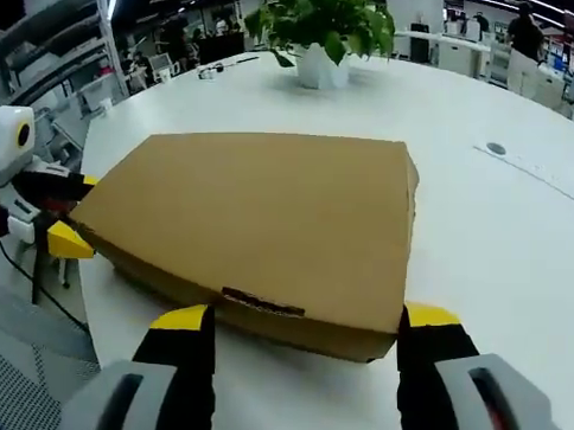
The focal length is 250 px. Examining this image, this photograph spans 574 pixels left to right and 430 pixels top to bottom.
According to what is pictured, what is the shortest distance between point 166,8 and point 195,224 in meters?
6.725

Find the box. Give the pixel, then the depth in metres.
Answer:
(255,215), 0.147 metres

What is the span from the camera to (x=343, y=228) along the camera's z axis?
12.8 cm

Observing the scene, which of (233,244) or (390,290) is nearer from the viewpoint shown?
(390,290)

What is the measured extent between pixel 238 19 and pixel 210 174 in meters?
6.505

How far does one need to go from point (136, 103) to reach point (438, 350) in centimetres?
129.1

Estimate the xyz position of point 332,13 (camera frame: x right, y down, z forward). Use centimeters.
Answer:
(9.0, -42.6, 39.7)

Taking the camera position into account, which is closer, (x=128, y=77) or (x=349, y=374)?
(x=349, y=374)

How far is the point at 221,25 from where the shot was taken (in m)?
4.567

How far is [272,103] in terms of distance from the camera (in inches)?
21.47

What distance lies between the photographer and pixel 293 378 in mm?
155

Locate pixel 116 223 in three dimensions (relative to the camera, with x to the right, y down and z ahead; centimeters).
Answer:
(-13.6, 0.9, 16.7)

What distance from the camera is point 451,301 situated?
0.169 meters

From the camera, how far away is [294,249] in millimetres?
125

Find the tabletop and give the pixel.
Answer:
[540,250]

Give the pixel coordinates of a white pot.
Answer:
[320,69]

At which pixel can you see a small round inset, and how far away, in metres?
(497, 149), 0.303 metres

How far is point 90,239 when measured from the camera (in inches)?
7.01

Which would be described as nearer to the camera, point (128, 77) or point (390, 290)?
point (390, 290)

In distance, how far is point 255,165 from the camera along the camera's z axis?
0.602ft

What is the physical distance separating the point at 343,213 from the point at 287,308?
60 mm
